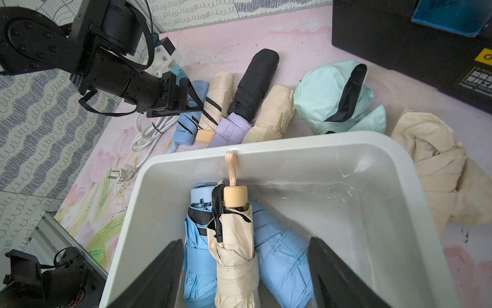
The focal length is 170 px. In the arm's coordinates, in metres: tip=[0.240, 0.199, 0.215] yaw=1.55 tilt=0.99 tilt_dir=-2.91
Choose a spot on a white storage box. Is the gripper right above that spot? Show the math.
White storage box: at (292, 141)
Spot straight below the gripper: (286, 248)
Offset right in the picture ≈ 0.030 m
Offset up in the picture ≈ 0.087 m
Picture right, in the arm's axes = (cos(yaw), sin(yaw)) = (cos(1.55), sin(1.55)) = (0.021, 1.000)
Picture up, in the arm's axes = (-sin(yaw), cos(yaw)) = (-1.000, 0.021)
Move = offset right × picture right + offset up × picture up = 0.030 × (0.021, 1.000) + 0.087 × (-1.000, 0.021) = (-0.086, 0.032) m
Goal = tip + move = (0.240, 0.199) + (-0.086, 0.032) = (0.154, 0.231) m
Distance to move = √((-0.086)² + 0.032²) = 0.092 m
Lined up (within 0.02 m)? 0.092 ≥ 0.02, so no
